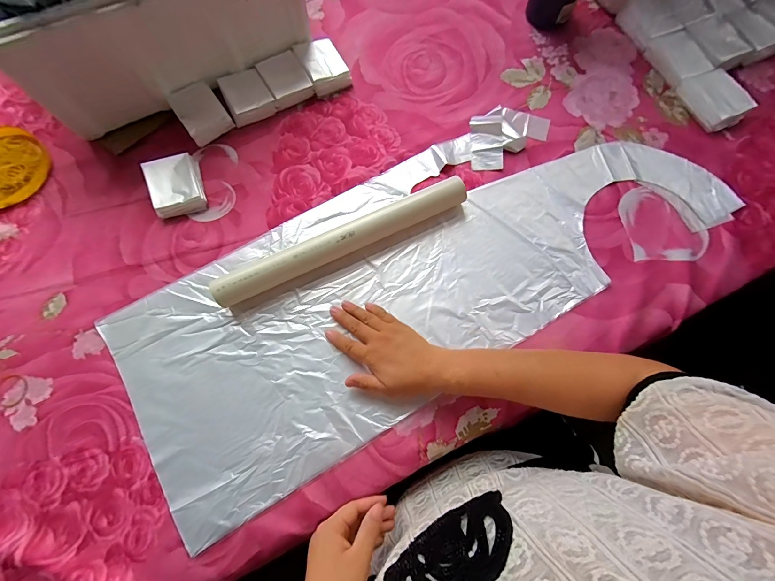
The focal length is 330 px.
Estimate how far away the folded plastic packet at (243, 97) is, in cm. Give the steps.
Edge pixels: (237, 72), (258, 121)
Physical size ≈ 8.5 cm
Apparent size = sqrt((258 - 237)^2 + (121 - 72)^2) = 53 px
Distance = focal length * physical size / apparent size = 330 * 8.5 / 53 = 52.9 cm
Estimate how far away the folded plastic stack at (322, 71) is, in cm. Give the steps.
Edge pixels: (311, 41), (337, 91)
Physical size ≈ 9.3 cm
Apparent size = sqrt((337 - 311)^2 + (91 - 41)^2) = 56 px
Distance = focal length * physical size / apparent size = 330 * 9.3 / 56 = 54.8 cm
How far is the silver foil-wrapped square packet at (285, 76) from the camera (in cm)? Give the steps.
Edge pixels: (273, 56), (297, 103)
Physical size ≈ 8.7 cm
Apparent size = sqrt((297 - 273)^2 + (103 - 56)^2) = 53 px
Distance = focal length * physical size / apparent size = 330 * 8.7 / 53 = 54.2 cm
